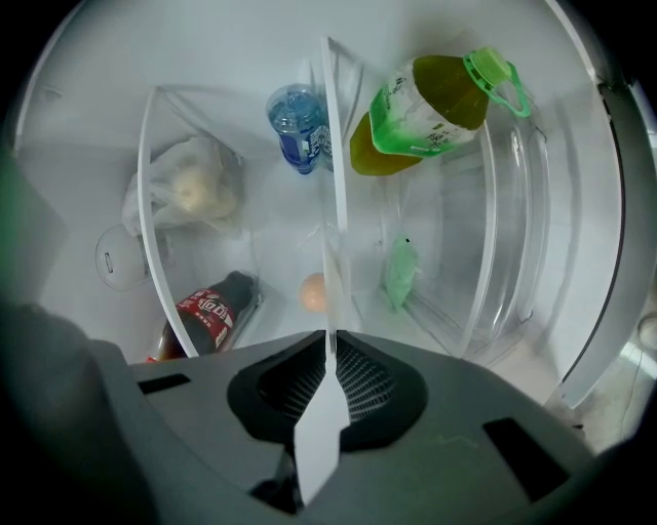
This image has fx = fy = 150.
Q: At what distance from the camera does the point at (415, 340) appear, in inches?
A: around 9.3 inches
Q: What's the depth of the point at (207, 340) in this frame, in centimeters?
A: around 18.2 centimeters
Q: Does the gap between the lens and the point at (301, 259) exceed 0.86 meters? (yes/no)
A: no
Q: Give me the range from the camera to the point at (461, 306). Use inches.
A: around 11.9 inches
